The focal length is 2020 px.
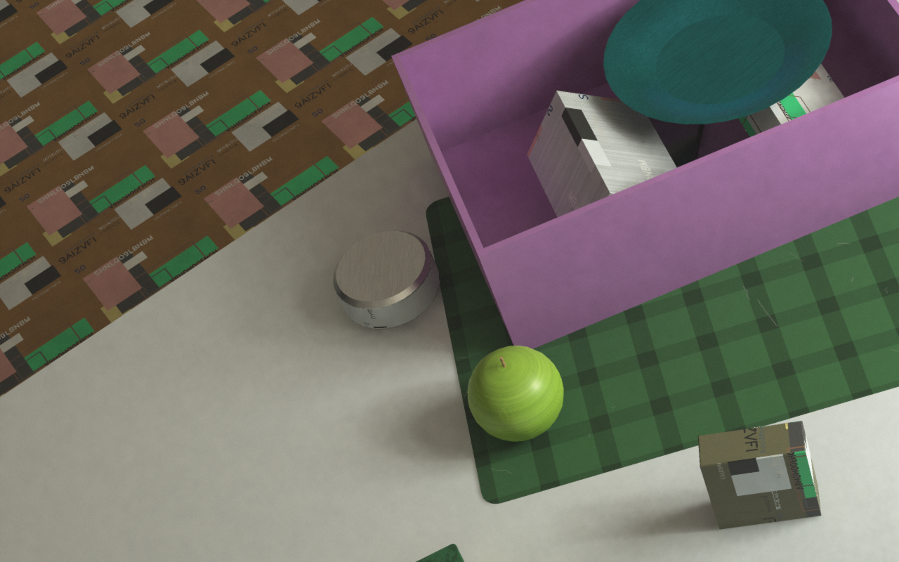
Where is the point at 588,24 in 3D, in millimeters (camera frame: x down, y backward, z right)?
(-220, -1734, 120)

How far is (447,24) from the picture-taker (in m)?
2.967

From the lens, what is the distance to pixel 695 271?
1.600 m

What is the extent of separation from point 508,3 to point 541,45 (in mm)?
1241

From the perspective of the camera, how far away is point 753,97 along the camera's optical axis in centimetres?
159.7

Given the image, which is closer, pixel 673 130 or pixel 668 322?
pixel 668 322

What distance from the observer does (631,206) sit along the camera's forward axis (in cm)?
153.2

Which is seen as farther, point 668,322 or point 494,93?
point 494,93

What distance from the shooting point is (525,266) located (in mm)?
1544

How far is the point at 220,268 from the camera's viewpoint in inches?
69.67

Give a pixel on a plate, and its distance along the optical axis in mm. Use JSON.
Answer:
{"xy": [714, 56], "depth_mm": 1648}

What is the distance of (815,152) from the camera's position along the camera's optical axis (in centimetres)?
154.8

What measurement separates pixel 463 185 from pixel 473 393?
281 millimetres

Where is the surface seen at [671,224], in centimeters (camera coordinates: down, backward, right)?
(-4.4, -155.7, 17.1)

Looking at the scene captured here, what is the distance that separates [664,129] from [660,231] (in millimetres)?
180

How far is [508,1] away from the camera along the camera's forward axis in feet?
9.722

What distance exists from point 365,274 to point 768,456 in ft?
1.383
